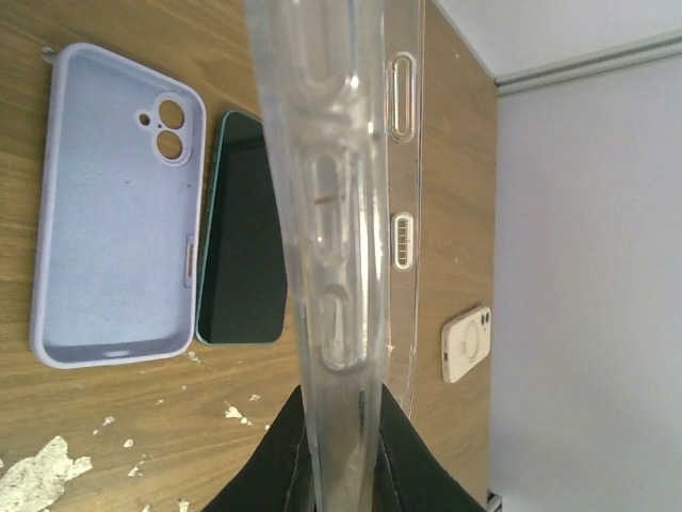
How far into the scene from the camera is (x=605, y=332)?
63.7cm

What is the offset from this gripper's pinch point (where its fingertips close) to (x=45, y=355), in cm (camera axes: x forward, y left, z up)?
(8.1, 12.6, -0.6)

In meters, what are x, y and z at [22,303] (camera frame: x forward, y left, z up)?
(0.181, 0.138, -0.019)

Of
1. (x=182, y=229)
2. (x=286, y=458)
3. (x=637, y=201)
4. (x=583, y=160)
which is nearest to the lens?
(x=286, y=458)

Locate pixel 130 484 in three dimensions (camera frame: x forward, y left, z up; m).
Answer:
(0.218, 0.110, -0.118)

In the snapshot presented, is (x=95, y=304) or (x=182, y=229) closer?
(x=95, y=304)

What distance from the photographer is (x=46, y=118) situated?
7.41 inches

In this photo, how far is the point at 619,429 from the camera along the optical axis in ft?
2.024

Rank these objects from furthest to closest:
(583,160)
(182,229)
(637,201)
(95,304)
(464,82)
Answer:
(583,160), (637,201), (464,82), (182,229), (95,304)

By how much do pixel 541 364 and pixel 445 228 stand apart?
0.327 m

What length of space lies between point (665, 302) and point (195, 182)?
0.666 m

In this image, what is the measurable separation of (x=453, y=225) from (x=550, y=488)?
1.533 ft

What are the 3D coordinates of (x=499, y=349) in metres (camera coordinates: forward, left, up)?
(0.728, -0.279, -0.155)

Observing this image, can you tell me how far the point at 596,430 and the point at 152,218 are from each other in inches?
27.64

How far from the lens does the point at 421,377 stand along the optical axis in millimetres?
482

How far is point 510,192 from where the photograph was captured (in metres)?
0.739

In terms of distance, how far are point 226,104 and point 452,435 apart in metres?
0.492

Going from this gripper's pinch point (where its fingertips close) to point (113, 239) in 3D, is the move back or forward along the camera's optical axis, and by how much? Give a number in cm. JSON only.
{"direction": "forward", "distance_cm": 11.3}

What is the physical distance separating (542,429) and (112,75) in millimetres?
747

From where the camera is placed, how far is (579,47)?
64.6 centimetres

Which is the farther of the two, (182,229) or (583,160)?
(583,160)

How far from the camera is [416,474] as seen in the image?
5.7cm

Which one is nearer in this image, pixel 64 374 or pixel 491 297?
pixel 64 374

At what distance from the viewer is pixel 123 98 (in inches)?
8.35

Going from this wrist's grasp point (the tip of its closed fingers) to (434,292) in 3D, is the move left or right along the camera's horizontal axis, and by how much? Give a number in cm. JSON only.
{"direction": "right", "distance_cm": 11.4}

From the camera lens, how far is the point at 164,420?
233 millimetres

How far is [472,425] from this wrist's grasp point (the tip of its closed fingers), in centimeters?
59.1
